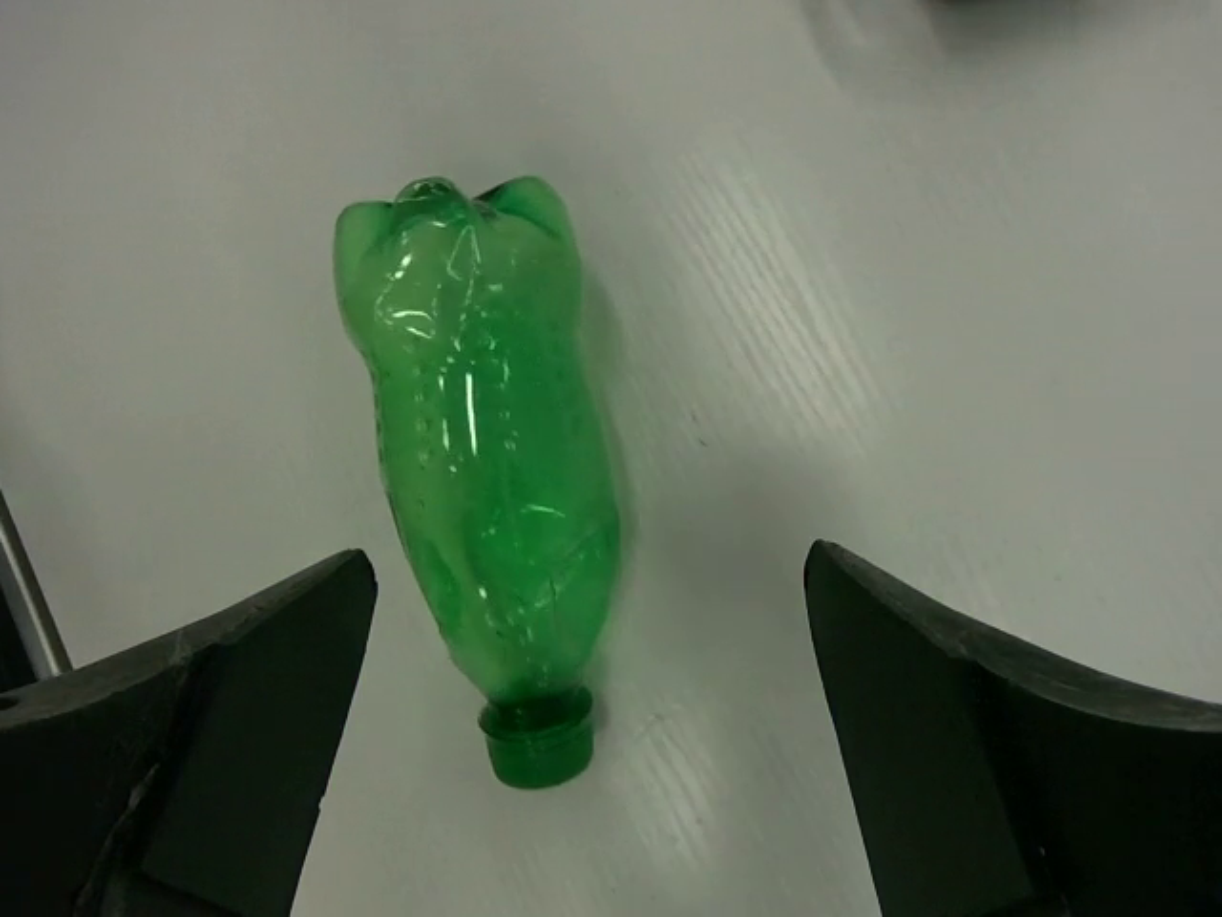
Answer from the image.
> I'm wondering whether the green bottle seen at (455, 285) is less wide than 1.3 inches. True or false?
False.
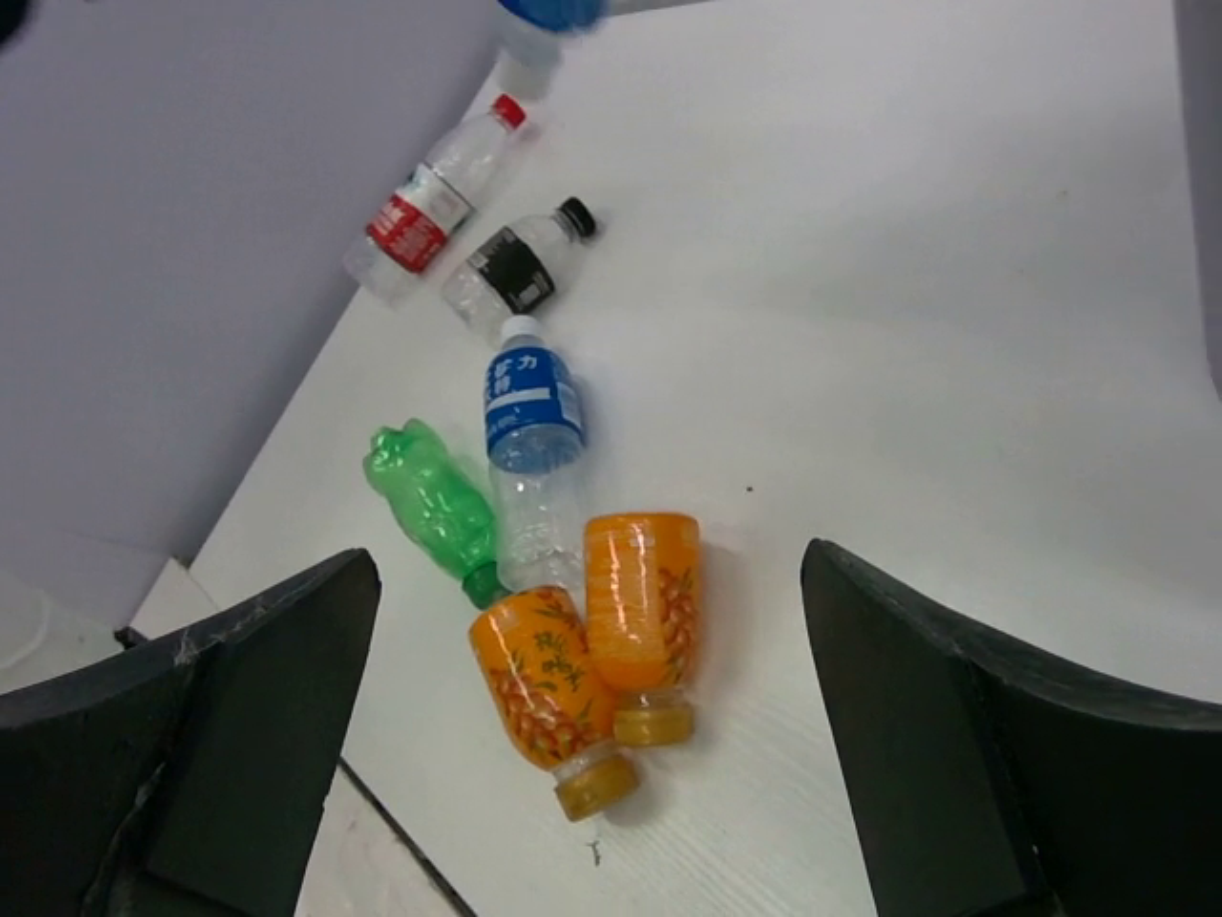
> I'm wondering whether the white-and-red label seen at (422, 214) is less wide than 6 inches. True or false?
True.
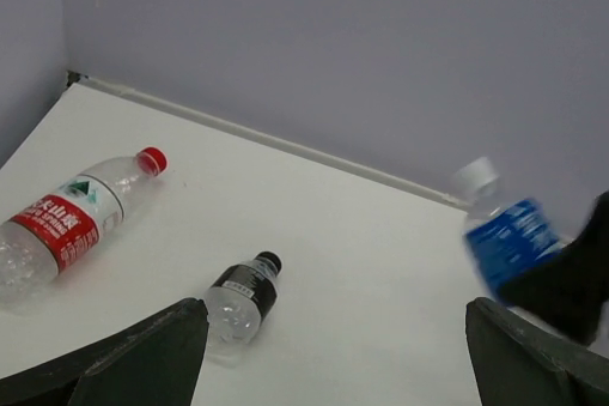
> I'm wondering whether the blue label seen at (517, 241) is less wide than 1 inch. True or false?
False.
